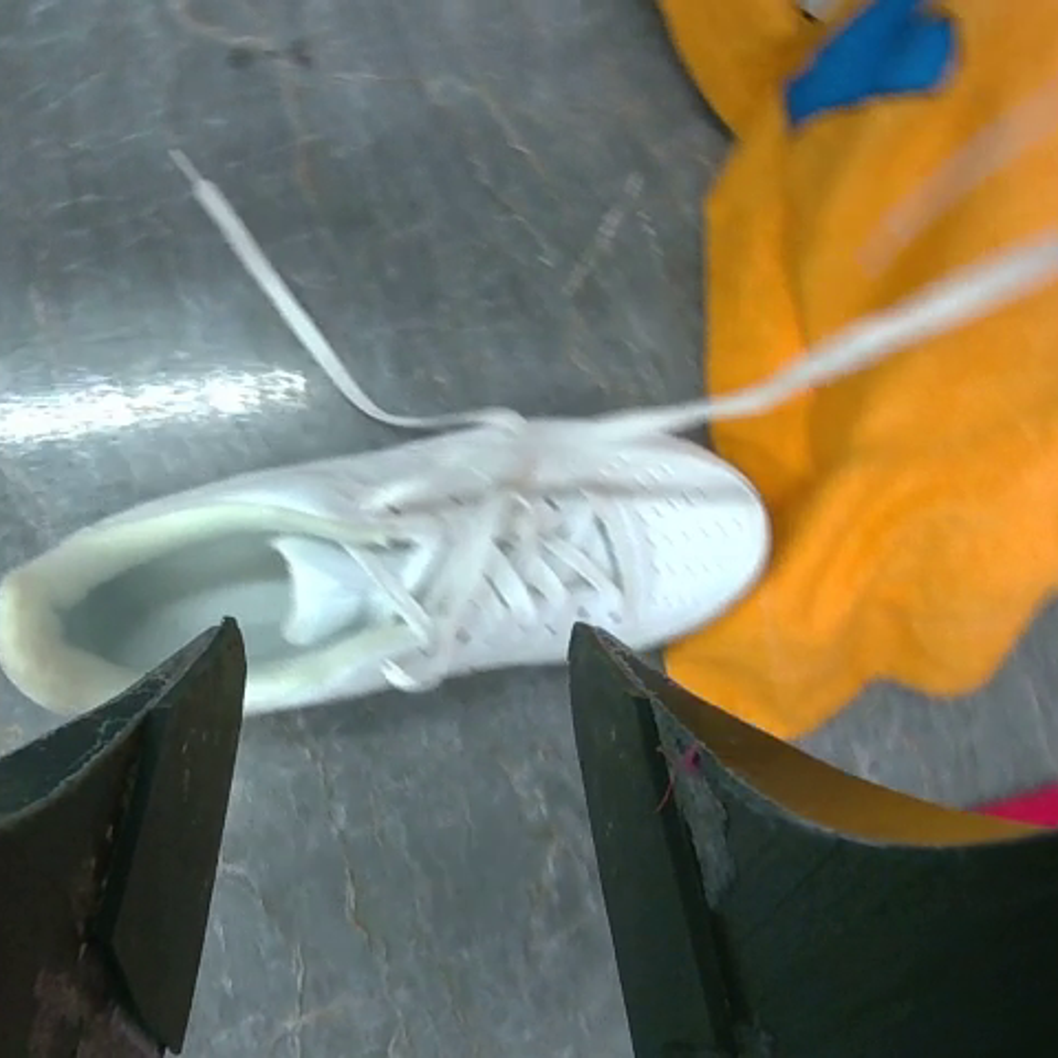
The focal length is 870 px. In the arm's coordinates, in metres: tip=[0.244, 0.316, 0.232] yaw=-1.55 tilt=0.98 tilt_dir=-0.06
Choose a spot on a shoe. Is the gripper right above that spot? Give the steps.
Shoe: at (417, 563)
Where the gripper would land: (362, 641)
Error right in the image ≈ 0.016 m
Error up in the image ≈ 0.024 m
Image right, in the arm's axes = (cos(yaw), sin(yaw)) = (cos(-1.55), sin(-1.55)) = (0.021, -1.000)
Image up, in the arm's axes = (-sin(yaw), cos(yaw)) = (1.000, 0.021)
Move = error right × image right + error up × image up = 0.016 × (0.021, -1.000) + 0.024 × (1.000, 0.021) = (0.024, -0.015) m
Goal = tip + move = (0.244, 0.316) + (0.024, -0.015) = (0.268, 0.301) m
Distance to move = √(0.024² + (-0.015)²) = 0.028 m
Lined up (within 0.02 m)? 0.028 ≥ 0.02, so no
